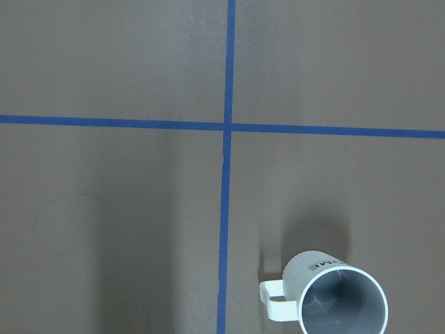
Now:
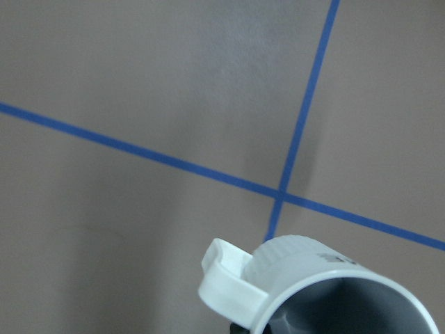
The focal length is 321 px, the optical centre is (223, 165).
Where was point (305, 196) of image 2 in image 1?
[250, 122]
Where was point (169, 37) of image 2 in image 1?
[95, 19]
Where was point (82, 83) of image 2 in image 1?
[33, 79]
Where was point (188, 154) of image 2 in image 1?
[138, 114]
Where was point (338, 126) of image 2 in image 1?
[264, 53]
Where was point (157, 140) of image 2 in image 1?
[108, 109]
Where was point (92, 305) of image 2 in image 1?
[91, 260]
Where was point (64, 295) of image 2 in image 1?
[65, 258]
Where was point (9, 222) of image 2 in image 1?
[4, 210]
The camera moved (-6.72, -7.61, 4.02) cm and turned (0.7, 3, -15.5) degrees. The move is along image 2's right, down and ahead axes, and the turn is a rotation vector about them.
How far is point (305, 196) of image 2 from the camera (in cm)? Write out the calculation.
Same point in image 1: (250, 122)
Lens distortion: small
Corrected for the turn = (250, 122) rotated by (-0.7, -3, 15.5) degrees = (243, 133)
Parallax in y = 133 - 196 = -63 px
Pixels from centre = 133 - 165 = -32 px
Depth = (focal length * move down - pixels from centre * move ahead) / parallax = (321 * (-7.61) - (-32) * 4.02) / (-63) = (-2442.81 - (-128.64)) / (-63) = -2314.17 / (-63) = 36.7 cm
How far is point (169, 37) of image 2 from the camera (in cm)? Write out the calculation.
Same point in image 1: (95, 19)
Lens distortion: small
Corrected for the turn = (95, 19) rotated by (-0.7, -3, 15.5) degrees = (120, -11)
Parallax in x = 120 - 169 = -49 px
Pixels from centre = 120 - 223 = -103 px
Depth = (focal length * move right - pixels from centre * move ahead) / parallax = (321 * (-6.72) - (-103) * 4.02) / (-49) = (-2157.12 - (-414.06)) / (-49) = -1743.06 / (-49) = 35.6 cm
